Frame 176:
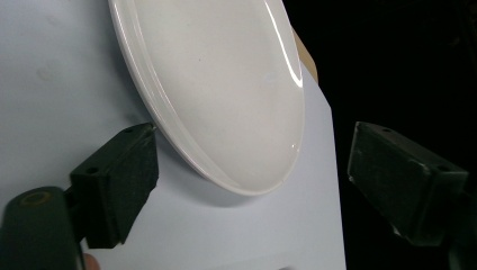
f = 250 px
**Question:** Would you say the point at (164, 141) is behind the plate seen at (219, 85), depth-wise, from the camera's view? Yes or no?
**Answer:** no

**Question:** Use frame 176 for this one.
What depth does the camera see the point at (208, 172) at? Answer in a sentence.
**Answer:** It's 12 centimeters away.

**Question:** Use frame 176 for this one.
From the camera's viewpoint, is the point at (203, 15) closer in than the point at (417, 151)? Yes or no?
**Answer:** no

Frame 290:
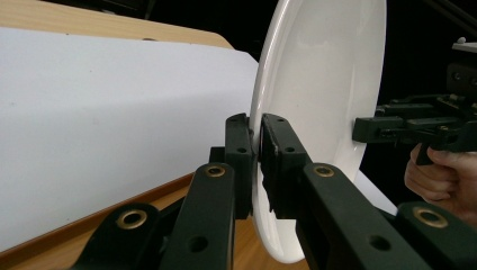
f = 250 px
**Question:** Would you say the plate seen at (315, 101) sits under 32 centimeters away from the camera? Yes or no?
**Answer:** yes

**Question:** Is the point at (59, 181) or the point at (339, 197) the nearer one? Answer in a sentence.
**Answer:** It looks like the point at (339, 197) is nearer.

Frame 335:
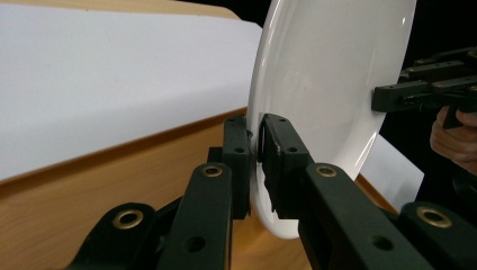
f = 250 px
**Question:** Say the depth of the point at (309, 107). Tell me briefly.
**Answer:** Close to 17 centimeters.

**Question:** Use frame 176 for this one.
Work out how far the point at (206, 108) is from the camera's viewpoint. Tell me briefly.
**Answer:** 15 centimeters.

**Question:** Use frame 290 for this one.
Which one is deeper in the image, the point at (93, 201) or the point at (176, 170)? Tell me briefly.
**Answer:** the point at (176, 170)

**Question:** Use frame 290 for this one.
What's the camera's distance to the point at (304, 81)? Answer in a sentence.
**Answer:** It's about 17 centimeters away.

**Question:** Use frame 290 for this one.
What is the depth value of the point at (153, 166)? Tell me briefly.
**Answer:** 24 centimeters, roughly.

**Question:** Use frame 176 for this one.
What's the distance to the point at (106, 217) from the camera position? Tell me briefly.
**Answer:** Roughly 6 centimeters.

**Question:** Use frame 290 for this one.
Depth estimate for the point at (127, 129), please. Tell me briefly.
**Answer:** Estimated at 25 centimeters.

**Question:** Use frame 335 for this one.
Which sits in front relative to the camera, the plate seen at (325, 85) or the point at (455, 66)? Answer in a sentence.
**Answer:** That would be the plate seen at (325, 85).

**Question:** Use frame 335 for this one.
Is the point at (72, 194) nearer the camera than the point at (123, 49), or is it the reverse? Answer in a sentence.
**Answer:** It looks like the point at (72, 194) is nearer.

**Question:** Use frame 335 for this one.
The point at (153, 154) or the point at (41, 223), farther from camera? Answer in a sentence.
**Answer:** The point at (153, 154) is the farther one.

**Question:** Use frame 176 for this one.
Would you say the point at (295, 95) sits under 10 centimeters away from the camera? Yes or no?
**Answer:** no

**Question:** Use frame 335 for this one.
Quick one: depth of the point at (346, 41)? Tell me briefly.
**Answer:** 18 centimeters.

